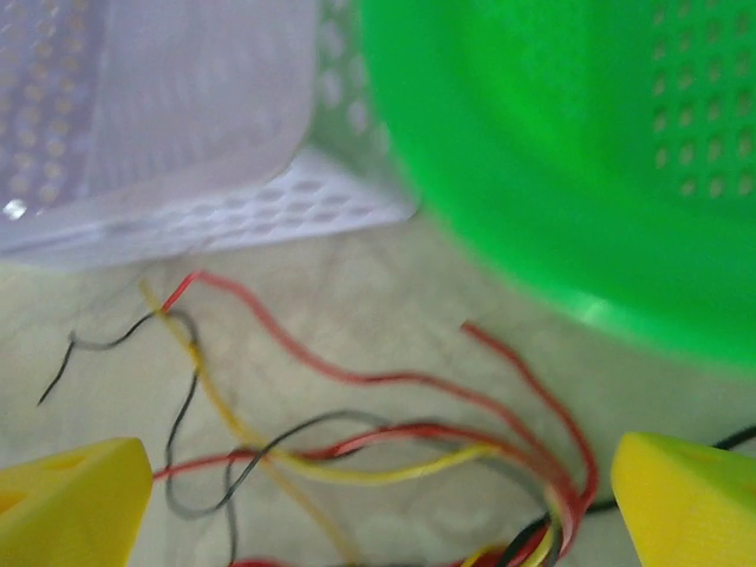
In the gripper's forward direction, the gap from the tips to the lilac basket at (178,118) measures 21 cm.
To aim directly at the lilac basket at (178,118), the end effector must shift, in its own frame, up.
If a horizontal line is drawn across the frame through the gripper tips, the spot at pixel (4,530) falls below it.
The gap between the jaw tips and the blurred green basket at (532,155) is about 6 cm.
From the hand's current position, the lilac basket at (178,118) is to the left.
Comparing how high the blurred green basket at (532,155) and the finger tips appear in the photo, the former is higher.
